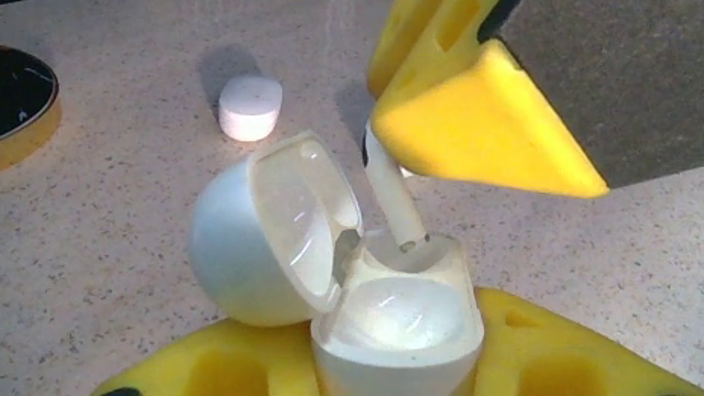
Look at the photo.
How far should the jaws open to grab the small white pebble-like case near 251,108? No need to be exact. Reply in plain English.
About 4 cm across.

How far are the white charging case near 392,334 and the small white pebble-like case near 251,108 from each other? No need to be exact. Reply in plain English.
The distance is about 34 cm.

